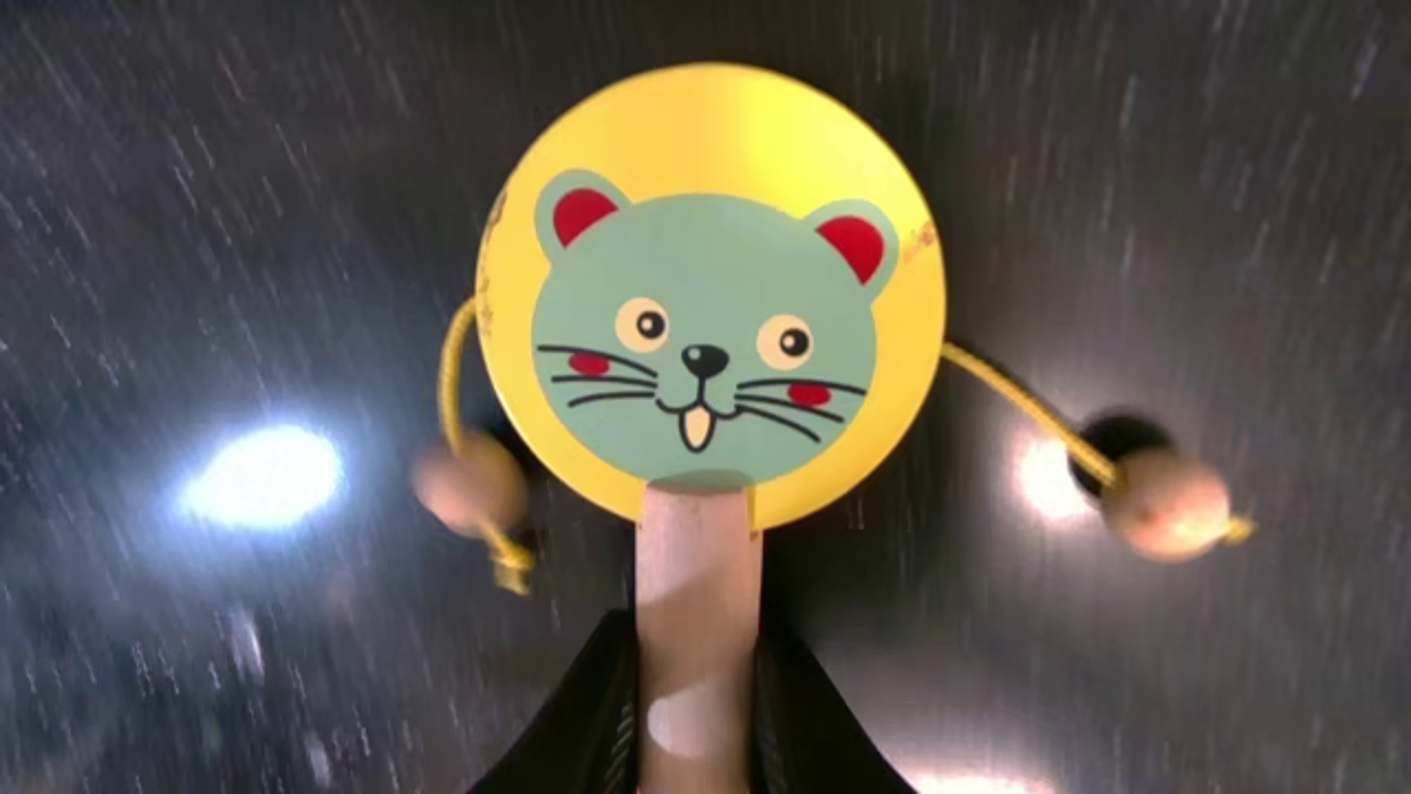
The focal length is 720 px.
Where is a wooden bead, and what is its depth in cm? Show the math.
Position in the image: (1169, 495)
Endpoints: (1116, 483), (1224, 533)
Span in the image = √((1224 - 1116)² + (533 - 483)²) = 119 px
Actual span ≈ 1.3 cm
Distance from the camera = focal length × actual span / span in the image = 720 × 1.3 / 119 = 7.9 cm
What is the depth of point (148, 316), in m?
0.094
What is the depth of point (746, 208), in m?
0.069
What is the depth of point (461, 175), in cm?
8.4
